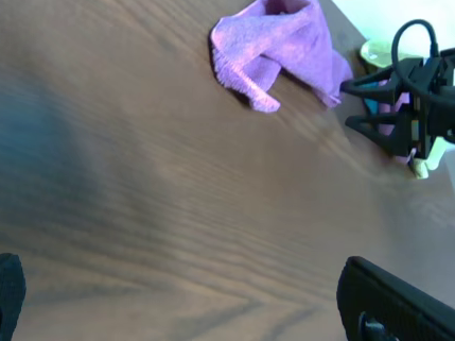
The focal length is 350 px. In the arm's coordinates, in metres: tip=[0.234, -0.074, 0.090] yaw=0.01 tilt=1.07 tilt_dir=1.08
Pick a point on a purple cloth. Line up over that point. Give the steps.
Purple cloth: at (273, 37)
Where the gripper would land: (35, 285)
Error right in the image ≈ 0.165 m
Error up in the image ≈ 0.223 m
Image right, in the arm's axes = (cos(yaw), sin(yaw)) = (cos(0.01), sin(0.01)) = (1.000, 0.010)
Image up, in the arm's axes = (-sin(yaw), cos(yaw)) = (-0.010, 1.000)
Move = error right × image right + error up × image up = 0.165 × (1.000, 0.010) + 0.223 × (-0.010, 1.000) = (0.163, 0.225) m
Goal = tip + move = (0.234, -0.074) + (0.163, 0.225) = (0.397, 0.151) m
Distance to move = √(0.163² + 0.225²) = 0.278 m
Lined up before moving (within 0.02 m)? 0.278 ≥ 0.02, so no
